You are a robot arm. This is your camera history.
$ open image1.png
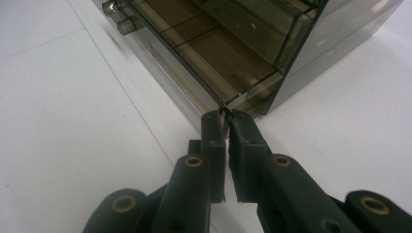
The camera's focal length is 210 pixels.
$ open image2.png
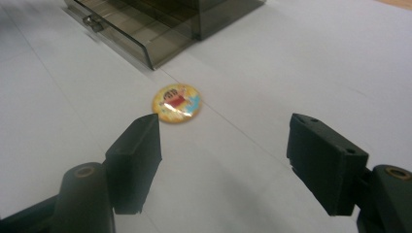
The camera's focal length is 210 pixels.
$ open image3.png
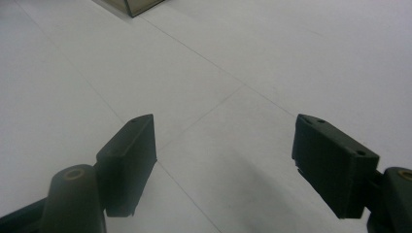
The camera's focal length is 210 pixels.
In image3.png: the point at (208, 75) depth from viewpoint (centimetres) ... 18.3
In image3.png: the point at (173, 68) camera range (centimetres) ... 18.8
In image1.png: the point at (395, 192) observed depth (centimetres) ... 11.2
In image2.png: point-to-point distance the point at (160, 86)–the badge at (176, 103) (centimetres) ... 3.4
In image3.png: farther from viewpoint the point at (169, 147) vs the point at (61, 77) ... point at (61, 77)
